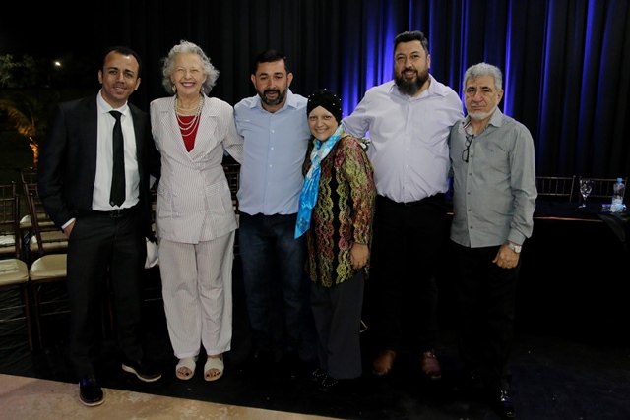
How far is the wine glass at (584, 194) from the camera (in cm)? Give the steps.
Endpoints: (585, 178), (584, 207)
Physical size: about 20.1 cm
Size in pixels = sqrt((585 - 584)^2 + (207 - 178)^2) = 29 px
Focal length: about 480 px
Depth = focal length * physical size / size in pixels = 480 * 20.1 / 29 = 332.7 cm
